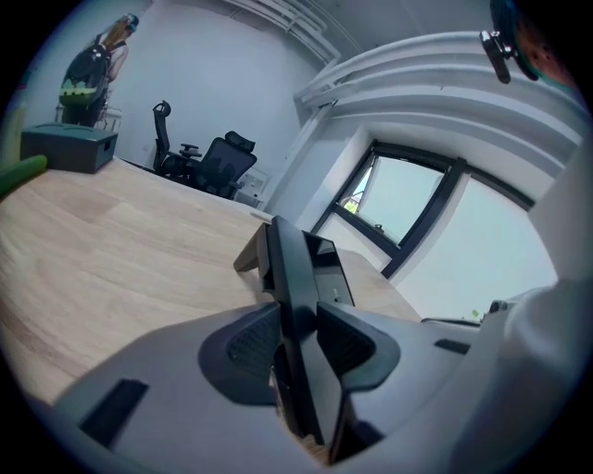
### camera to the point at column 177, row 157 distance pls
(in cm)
83.5 cm.

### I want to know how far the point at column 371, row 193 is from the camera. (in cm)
141.6 cm.

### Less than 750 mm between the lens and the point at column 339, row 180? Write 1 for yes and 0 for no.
0

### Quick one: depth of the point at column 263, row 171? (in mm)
1981 mm.

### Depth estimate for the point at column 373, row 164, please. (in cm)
129.6 cm.

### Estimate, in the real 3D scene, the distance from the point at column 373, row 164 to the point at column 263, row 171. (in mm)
1510 mm.

